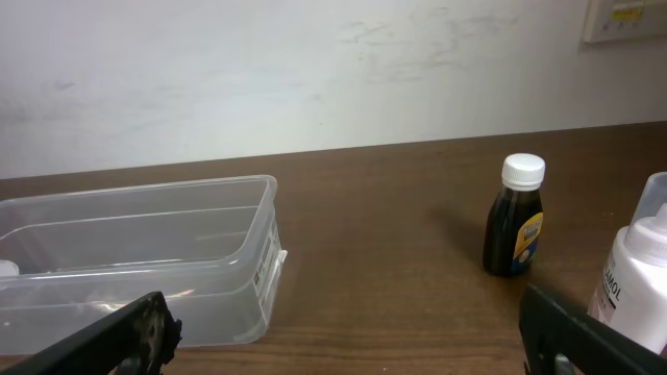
Operator: To put the white spray bottle at (x=636, y=276) dead centre, is aiming the camera a bit more to the right the correct fix?
Robot: yes
Operator: If a loop walks image rows from top to bottom, which of the white spray bottle at (x=636, y=276) or the white cap at (x=523, y=172) does it hit last?
Robot: the white spray bottle
Operator: If the white spray bottle at (x=636, y=276) were exchanged with the white cap at (x=523, y=172), would the white spray bottle at (x=636, y=276) have to travel rightward in the camera's view?
Robot: no
Operator: If this photo were rotated 180 degrees, would the white cap at (x=523, y=172) end up right of centre?
Robot: no
